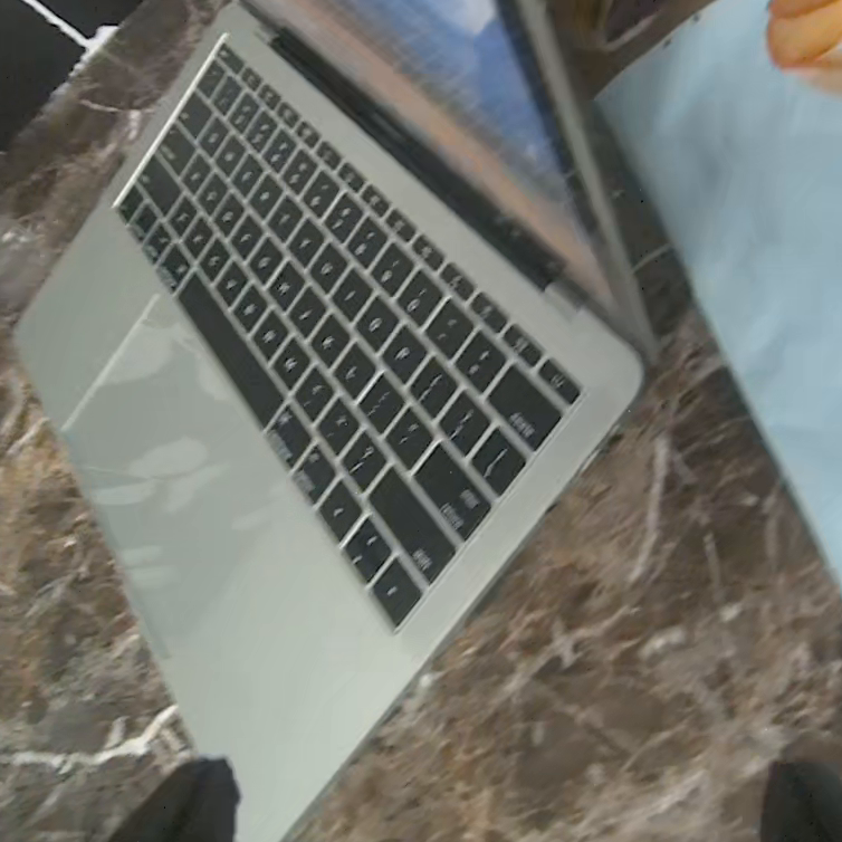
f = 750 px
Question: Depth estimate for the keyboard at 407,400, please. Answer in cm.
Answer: About 28.0 cm.

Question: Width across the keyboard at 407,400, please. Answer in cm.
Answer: About 10.1 cm.

